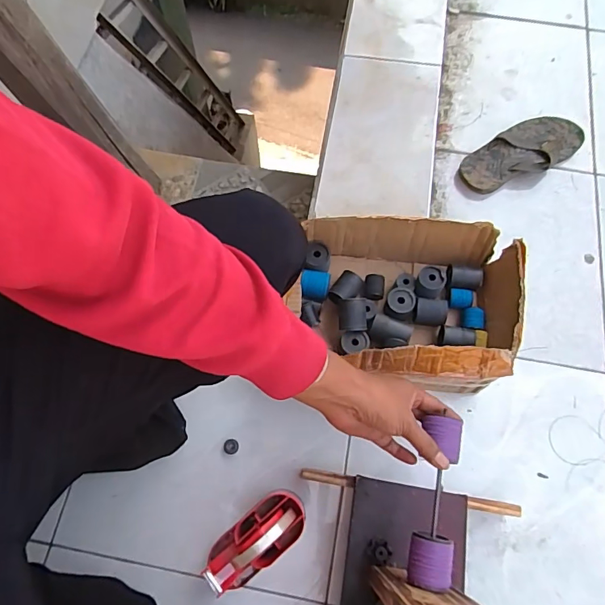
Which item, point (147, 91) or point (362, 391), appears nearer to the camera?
point (362, 391)

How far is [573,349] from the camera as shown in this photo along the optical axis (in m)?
0.74

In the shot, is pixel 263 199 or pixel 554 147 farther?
pixel 554 147

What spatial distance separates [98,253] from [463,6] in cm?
112.0

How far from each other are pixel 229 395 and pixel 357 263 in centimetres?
31.9

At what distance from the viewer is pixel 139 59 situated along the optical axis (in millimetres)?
1694

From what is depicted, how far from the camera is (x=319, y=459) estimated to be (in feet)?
2.21

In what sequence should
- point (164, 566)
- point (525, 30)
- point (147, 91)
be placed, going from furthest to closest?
1. point (147, 91)
2. point (525, 30)
3. point (164, 566)

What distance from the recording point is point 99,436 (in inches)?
18.81

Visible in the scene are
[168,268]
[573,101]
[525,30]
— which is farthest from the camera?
[525,30]

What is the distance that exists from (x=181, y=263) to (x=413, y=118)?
68.0cm

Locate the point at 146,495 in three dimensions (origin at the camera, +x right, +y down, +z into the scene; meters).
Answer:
(-0.232, 0.288, 0.667)

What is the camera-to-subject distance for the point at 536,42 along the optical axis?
3.274 feet

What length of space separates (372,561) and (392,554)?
0.093 feet

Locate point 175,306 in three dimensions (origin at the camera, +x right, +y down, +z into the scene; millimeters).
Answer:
(-99, 3, 348)

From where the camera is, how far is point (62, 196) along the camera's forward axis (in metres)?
0.27

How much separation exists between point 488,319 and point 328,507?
1.289 ft

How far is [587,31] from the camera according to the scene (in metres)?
1.01

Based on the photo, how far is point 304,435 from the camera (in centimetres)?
68.7

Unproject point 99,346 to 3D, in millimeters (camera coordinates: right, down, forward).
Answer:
(-205, 44, 453)

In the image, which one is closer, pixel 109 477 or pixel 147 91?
pixel 109 477

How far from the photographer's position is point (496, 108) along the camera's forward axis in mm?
926

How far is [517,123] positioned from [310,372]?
76.4cm
